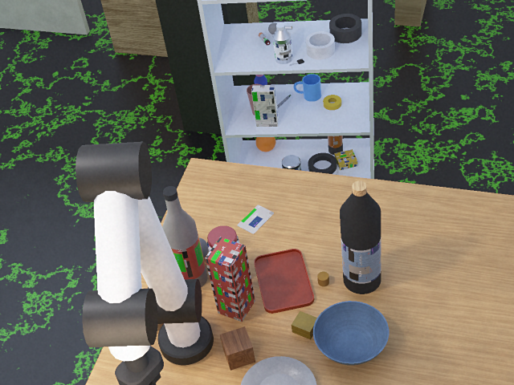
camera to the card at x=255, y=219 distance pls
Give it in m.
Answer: 2.16
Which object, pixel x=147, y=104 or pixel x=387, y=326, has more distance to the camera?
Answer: pixel x=147, y=104
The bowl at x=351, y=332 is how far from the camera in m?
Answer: 1.89
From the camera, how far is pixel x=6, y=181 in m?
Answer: 3.61
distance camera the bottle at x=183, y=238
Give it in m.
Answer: 1.89
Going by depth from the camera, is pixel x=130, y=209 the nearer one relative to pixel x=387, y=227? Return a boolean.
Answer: True
